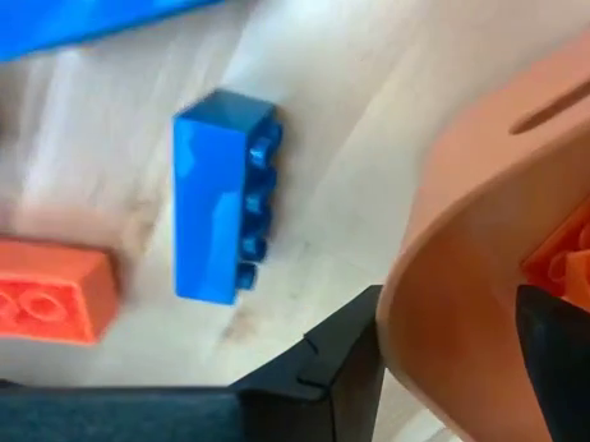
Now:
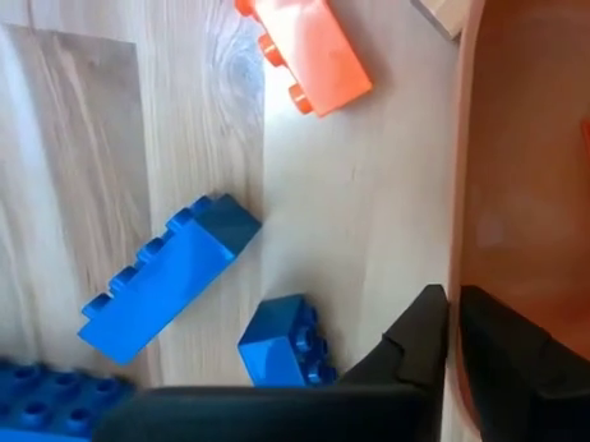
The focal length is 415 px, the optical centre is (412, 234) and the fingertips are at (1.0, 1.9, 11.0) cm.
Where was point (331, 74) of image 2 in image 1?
out of view
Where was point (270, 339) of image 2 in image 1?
[218, 126]
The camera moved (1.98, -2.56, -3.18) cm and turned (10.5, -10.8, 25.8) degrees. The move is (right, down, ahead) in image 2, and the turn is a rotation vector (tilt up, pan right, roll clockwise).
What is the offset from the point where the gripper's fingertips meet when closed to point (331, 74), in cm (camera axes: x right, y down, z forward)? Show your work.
Same point in image 1: out of view, so can't triangulate
Depth ~ 12.4 cm
Right of the camera = (x - centre x) * depth / focal length = (331 - 412) * 12.4 / 415 = -2.4 cm
Down from the camera = (y - centre y) * depth / focal length = (74 - 234) * 12.4 / 415 = -4.8 cm
Offset = (right, down, depth) - fingertips = (-2.4, -4.8, 12.4) - (1.0, 1.9, 11.0) = (-3.4, -6.7, 1.4) cm
Between the fingers? no
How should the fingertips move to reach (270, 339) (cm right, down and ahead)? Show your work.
Same point in image 1: (218, 126)
Lens distortion: small
With the camera's turn undone = (218, 126) rotated by (-10.5, 10.8, -25.8) degrees = (297, 277)
Disparity in y = 277 - 339 = -62 px
Pixels from centre = 277 - 234 = 43 px
Depth = (focal length * move down - pixels from centre * move ahead) / disparity = (415 * (-2.56) - 43 * (-3.18)) / (-62) = (-1062.4 - (-136.74)) / (-62) = -925.66 / (-62) = 14.9 cm
Right of the camera = (x - centre x) * depth / focal length = (270 - 412) * 14.9 / 415 = -5.1 cm
Down from the camera = (y - centre y) * depth / focal length = (339 - 234) * 14.9 / 415 = 3.8 cm
Offset = (right, down, depth) - fingertips = (-5.1, 3.8, 14.9) - (1.0, 1.9, 11.0) = (-6.1, 1.9, 3.9) cm
Between the fingers? no
